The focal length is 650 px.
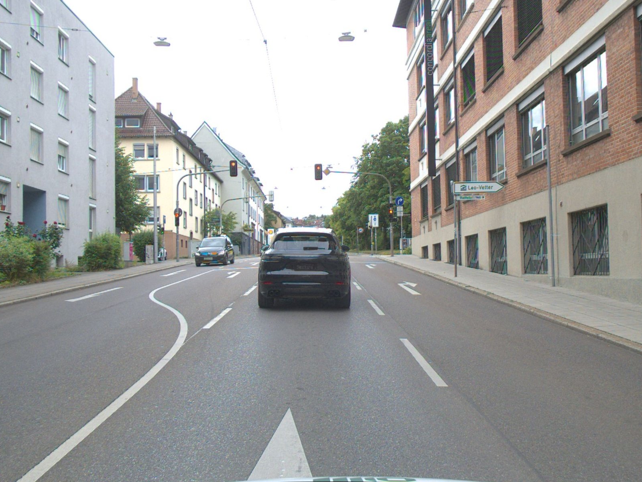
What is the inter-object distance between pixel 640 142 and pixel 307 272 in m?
7.28

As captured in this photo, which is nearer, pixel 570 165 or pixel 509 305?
pixel 509 305

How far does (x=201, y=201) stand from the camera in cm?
7638

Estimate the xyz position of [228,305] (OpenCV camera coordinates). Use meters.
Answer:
(-2.05, 1.37, 14.38)

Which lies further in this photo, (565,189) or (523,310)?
(565,189)

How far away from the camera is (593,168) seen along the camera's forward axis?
15.5m

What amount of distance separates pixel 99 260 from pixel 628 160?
24.9 m

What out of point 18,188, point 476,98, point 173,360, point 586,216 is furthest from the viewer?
point 18,188

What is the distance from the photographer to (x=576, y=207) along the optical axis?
53.8 ft

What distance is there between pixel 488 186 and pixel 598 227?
7195mm

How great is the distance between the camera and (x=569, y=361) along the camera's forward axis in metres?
8.11

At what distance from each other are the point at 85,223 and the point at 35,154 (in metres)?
6.49

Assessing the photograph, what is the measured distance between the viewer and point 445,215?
108 ft

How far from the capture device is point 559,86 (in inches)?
686

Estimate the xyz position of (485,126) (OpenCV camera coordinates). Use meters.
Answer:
(6.31, -4.18, 24.73)

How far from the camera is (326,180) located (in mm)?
43903

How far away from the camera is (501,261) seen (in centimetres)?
2414

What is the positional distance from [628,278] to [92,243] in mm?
24927

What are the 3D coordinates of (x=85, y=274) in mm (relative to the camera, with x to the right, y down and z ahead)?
(-10612, 1440, 29340)

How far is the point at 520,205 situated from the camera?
68.3 ft

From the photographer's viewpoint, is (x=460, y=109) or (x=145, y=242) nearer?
(x=460, y=109)

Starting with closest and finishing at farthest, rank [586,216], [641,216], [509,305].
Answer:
[641,216], [509,305], [586,216]

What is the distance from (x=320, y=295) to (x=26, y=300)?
9.85 meters
